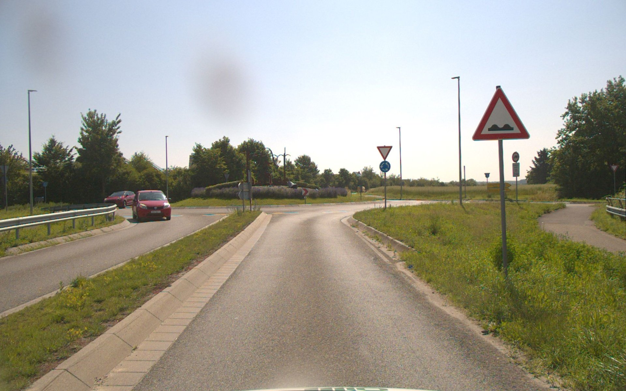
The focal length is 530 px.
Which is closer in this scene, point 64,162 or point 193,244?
point 193,244

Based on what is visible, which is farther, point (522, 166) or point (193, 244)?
point (522, 166)

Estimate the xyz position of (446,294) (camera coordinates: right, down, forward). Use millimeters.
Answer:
(1550, 1178, 6355)

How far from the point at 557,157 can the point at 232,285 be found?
205 ft

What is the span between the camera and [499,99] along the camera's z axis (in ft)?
25.4

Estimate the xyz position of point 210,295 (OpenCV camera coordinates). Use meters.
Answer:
(-1.32, 1.21, 6.48)

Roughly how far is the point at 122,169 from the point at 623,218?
55948 millimetres

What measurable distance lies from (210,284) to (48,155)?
61.3m

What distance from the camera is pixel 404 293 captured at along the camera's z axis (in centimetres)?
666

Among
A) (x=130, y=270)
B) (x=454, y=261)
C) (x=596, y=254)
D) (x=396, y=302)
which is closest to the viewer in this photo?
(x=396, y=302)

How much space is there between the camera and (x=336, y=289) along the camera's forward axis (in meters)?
6.76

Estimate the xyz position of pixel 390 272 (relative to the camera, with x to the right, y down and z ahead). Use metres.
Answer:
(1.17, 1.23, 8.49)

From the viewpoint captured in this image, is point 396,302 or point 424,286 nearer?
point 396,302

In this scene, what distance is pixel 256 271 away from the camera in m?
8.52

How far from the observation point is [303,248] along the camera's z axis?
465 inches

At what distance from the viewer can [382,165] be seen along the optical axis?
93.1 ft

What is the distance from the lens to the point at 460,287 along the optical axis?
6855 millimetres

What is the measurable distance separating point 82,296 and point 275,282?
2628 millimetres

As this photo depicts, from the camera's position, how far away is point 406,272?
827 centimetres

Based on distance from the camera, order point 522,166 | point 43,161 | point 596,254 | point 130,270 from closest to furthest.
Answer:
point 130,270 < point 596,254 < point 522,166 < point 43,161

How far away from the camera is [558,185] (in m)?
60.8

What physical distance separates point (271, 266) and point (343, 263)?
52.0 inches

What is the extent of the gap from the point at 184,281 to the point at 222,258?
3.04 metres
